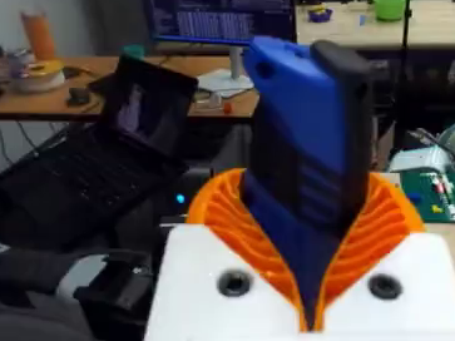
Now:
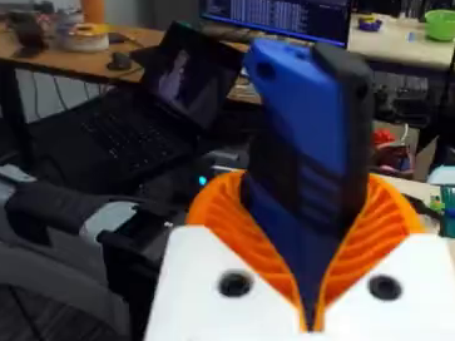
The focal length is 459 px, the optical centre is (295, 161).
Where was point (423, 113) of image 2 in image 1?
[387, 93]
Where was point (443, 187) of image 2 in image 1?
[402, 173]
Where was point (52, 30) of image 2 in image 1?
[5, 75]
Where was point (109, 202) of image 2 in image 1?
[80, 258]
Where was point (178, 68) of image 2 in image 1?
[134, 102]
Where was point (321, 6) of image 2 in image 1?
[266, 12]
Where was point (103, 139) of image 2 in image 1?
[72, 183]
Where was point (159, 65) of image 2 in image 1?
[117, 100]
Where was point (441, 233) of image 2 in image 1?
hidden
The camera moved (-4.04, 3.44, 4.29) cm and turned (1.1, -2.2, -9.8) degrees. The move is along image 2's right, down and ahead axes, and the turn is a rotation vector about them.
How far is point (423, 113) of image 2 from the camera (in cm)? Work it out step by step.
In image 1: (387, 93)
Lens distortion: small
With the camera's turn undone = (387, 93) rotated by (-1.1, 2.2, 9.8) degrees = (415, 120)
Shift in x = 415 − 423 = -8 px, too small to triangulate
Depth ≈ 265.8 cm
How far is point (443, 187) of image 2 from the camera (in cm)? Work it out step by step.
In image 1: (402, 173)
Lens distortion: small
With the camera's turn undone = (402, 173) rotated by (-1.1, 2.2, 9.8) degrees = (416, 202)
Shift in x = 416 − 443 = -27 px
Pixels from centre = 416 − 295 = 121 px
Depth = (focal length × move right − pixels from centre × move ahead) ÷ shift = (459 × (-4.04) − 121 × 4.29) ÷ (-27) = (-1854.36 − 519.09) ÷ (-27) = -2373.45 ÷ (-27) = 87.9 cm
